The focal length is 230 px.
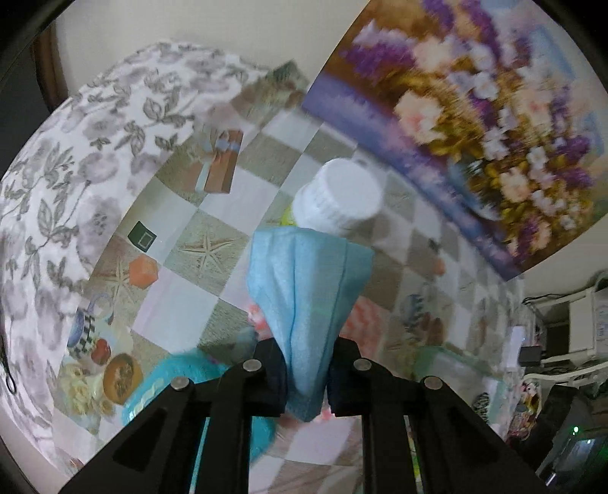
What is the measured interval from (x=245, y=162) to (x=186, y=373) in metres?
0.224

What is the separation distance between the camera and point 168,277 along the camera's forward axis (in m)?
0.188

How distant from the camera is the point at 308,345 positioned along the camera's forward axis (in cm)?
8.2

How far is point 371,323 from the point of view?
0.209 m

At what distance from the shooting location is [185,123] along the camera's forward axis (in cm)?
23.1

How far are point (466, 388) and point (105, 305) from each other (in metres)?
0.517

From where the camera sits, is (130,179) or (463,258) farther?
(463,258)

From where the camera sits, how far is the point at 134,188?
19.3 centimetres

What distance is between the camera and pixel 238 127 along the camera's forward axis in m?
0.249

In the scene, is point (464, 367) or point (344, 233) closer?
point (344, 233)

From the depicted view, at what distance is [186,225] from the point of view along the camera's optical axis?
0.672 ft

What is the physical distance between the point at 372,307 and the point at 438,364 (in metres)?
0.175

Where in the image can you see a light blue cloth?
(309,288)

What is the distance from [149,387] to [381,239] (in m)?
0.284

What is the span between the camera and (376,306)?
260 millimetres

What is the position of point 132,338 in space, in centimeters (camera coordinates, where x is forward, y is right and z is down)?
(16.1, -15.4, 7.0)

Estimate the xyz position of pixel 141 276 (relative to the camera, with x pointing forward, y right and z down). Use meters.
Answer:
(0.177, -0.148, 0.014)

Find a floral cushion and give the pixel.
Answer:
(76, 171)

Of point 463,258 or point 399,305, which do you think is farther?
point 463,258
